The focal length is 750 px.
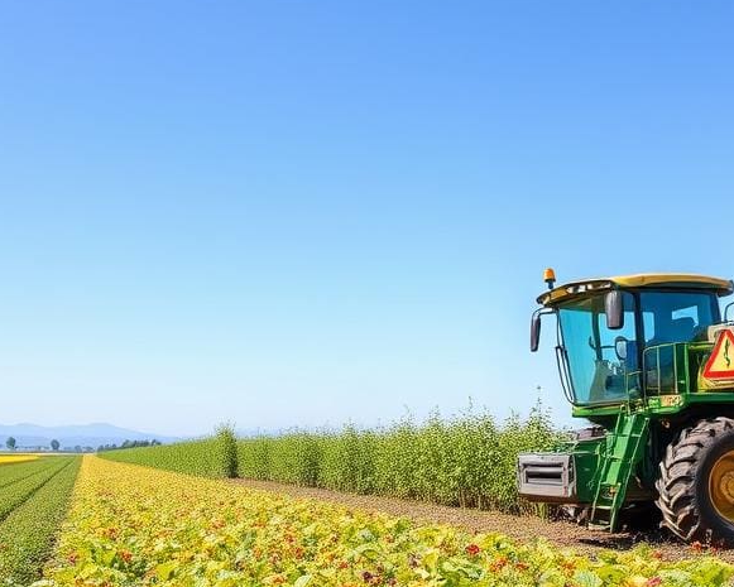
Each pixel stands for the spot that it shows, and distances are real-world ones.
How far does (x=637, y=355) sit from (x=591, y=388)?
2.25 ft

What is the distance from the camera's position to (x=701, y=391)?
8.43m

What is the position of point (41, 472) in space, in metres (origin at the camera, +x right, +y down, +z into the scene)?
(-17.11, 9.45, 37.80)

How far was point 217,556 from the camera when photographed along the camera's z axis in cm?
431

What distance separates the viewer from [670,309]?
8.62 m

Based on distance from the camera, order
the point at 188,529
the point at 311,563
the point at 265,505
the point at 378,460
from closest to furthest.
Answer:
the point at 311,563 → the point at 188,529 → the point at 265,505 → the point at 378,460

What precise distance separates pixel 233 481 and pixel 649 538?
19095mm

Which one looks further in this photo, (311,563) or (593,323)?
(593,323)

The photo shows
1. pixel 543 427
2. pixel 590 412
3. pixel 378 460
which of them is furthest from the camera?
pixel 378 460

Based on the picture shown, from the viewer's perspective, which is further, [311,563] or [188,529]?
[188,529]

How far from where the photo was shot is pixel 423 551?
422 cm

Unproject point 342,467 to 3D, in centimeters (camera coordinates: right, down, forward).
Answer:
(-68, 475, 2026)

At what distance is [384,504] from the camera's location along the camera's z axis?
15.4 metres

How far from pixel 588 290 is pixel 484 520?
4732 mm

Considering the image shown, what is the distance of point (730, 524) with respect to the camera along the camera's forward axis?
25.2 ft

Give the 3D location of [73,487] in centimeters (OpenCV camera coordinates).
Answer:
(-859, 572, 2116)

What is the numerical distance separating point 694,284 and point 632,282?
2.55 ft

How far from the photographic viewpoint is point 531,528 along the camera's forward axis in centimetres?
1052

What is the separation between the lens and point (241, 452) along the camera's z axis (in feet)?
94.6

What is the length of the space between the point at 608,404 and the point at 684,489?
1.54 m

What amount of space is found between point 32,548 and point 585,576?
746cm

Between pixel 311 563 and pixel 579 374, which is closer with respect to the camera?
pixel 311 563

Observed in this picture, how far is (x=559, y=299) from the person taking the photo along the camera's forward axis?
29.2 ft
